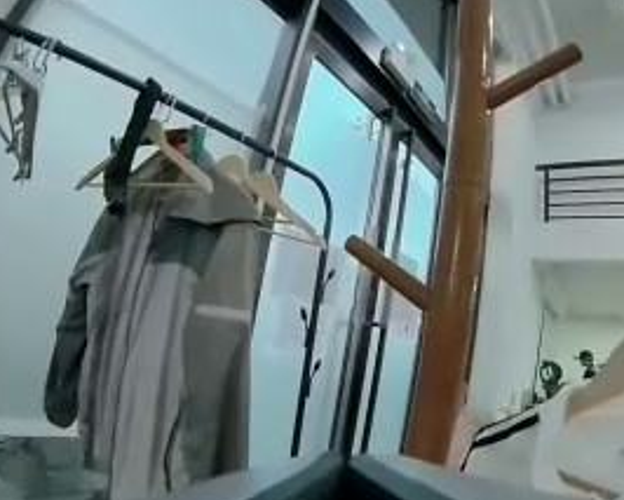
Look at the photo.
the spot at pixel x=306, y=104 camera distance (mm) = 1587
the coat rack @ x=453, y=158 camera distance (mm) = 263
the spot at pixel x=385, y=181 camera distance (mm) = 1983
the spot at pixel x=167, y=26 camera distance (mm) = 1152
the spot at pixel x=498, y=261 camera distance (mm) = 3119
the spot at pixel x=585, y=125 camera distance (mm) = 3817
